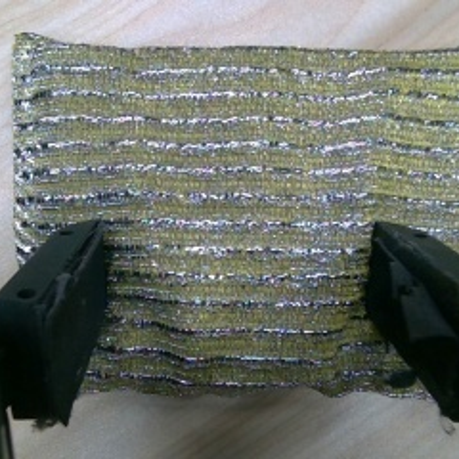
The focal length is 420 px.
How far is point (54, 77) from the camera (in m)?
0.098
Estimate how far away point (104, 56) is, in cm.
9.7
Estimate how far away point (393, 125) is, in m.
0.100
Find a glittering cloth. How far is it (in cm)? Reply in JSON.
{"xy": [238, 152], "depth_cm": 9.5}
